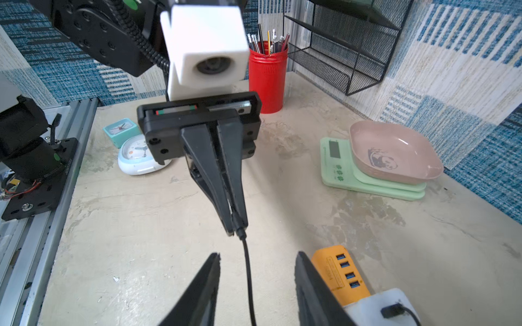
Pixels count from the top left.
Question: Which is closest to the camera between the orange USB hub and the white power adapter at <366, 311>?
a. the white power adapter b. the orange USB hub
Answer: a. the white power adapter

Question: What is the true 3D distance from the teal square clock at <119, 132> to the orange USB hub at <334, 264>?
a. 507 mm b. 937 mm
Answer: a. 507 mm

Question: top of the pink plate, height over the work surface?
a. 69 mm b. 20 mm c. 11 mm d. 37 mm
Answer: a. 69 mm

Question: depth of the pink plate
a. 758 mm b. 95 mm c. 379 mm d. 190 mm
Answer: c. 379 mm

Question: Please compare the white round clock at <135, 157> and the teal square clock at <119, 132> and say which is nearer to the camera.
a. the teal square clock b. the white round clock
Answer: b. the white round clock

